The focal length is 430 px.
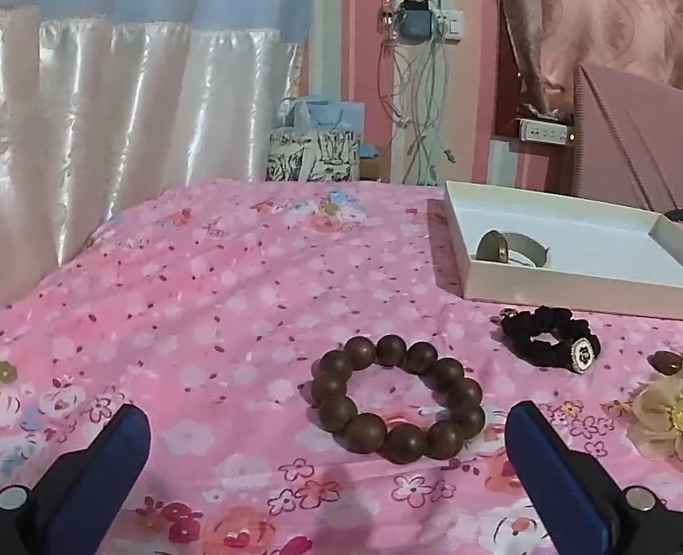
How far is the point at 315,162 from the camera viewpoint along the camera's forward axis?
826 millimetres

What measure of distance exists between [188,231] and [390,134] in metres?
0.899

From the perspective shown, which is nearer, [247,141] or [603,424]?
[603,424]

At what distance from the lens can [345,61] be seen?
111.1 centimetres

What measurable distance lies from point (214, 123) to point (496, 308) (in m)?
0.519

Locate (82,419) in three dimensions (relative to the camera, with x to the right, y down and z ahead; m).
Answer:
(-0.138, 0.076, 0.194)

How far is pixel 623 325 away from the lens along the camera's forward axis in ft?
0.990

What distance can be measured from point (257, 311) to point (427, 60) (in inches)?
41.13

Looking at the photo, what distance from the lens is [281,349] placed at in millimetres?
267

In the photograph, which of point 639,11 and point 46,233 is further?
point 639,11

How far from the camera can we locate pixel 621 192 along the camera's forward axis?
3.367 ft

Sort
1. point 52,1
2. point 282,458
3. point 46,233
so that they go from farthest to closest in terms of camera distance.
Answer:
point 46,233 > point 52,1 > point 282,458

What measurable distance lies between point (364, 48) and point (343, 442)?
114.1 centimetres

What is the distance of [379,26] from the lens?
1054 millimetres

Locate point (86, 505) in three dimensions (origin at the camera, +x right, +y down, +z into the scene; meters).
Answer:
(-0.049, 0.044, 0.065)

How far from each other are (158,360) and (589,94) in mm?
1212

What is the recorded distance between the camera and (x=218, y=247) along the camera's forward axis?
1.230 ft

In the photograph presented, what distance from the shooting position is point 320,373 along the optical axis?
23.1 cm

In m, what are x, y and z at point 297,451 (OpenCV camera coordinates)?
(-0.020, 0.082, 0.193)

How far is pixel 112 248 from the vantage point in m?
0.379

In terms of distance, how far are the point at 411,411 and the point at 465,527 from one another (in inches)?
2.98

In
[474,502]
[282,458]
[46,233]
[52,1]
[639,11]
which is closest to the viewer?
[474,502]
